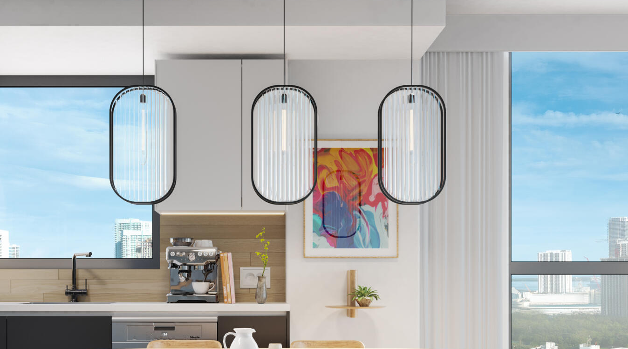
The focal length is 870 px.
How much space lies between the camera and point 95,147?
5.60m

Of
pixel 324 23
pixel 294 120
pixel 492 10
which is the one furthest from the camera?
pixel 492 10

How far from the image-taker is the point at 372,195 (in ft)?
17.2

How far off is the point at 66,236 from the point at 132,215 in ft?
1.47

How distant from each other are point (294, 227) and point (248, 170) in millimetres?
473

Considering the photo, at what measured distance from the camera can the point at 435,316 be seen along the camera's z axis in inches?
217

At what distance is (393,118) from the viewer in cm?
336

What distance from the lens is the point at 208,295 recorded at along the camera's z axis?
511cm

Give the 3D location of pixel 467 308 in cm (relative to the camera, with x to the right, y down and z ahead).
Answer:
(95, 84, 552)

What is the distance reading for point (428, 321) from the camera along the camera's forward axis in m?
5.50

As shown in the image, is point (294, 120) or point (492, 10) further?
point (492, 10)

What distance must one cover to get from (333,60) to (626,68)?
2.07m

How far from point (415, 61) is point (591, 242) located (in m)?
1.73

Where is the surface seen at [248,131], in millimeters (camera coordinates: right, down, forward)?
(-388, -248, 5090)

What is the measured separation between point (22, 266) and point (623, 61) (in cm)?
416

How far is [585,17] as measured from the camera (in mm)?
5639

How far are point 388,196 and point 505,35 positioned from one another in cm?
268

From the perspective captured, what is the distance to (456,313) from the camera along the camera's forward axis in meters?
5.52

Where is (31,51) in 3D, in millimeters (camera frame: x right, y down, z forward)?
(-1617, -706, 4913)

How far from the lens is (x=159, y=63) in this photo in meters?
5.05

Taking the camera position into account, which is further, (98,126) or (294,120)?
(98,126)

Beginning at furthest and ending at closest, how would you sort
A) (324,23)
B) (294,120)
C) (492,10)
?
1. (492,10)
2. (324,23)
3. (294,120)

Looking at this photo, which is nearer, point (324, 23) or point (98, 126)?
point (324, 23)
